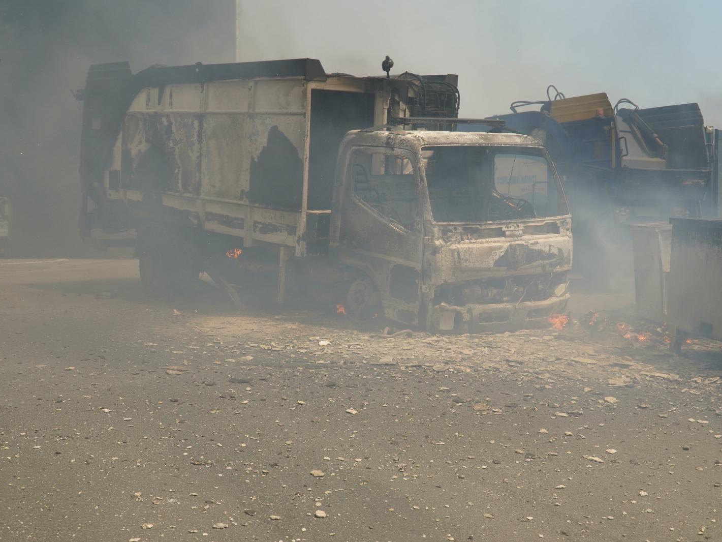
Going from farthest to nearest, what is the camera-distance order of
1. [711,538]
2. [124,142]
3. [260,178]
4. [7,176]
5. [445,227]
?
1. [7,176]
2. [124,142]
3. [260,178]
4. [445,227]
5. [711,538]

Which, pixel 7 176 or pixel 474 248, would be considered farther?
pixel 7 176

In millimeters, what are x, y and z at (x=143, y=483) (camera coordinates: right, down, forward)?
(-1153, 1125, 4037)

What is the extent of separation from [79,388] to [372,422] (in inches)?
91.2

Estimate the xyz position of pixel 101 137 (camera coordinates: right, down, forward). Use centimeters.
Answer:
(-389, -201, 1143)

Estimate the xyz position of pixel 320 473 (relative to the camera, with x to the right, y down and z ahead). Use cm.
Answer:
(-23, 112, 421)

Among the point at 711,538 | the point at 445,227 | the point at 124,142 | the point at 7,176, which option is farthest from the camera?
the point at 7,176

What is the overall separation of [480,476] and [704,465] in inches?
52.8

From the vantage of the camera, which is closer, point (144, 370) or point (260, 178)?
point (144, 370)

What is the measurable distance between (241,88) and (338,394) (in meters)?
4.56

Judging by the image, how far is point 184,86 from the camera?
9864 millimetres

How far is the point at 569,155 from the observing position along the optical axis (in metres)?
11.4

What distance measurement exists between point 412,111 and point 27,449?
19.2 ft

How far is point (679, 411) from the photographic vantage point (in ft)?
17.5

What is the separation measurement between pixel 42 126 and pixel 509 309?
47.9 feet

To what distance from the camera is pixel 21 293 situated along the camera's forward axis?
10195mm

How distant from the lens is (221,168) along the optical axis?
9.18 meters

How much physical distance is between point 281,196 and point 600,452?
4.87 metres

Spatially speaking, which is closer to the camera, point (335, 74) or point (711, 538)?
point (711, 538)

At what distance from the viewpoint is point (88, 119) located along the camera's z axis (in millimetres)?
11565

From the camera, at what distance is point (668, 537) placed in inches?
139

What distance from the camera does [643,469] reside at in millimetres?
4317

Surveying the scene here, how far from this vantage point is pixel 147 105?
419 inches
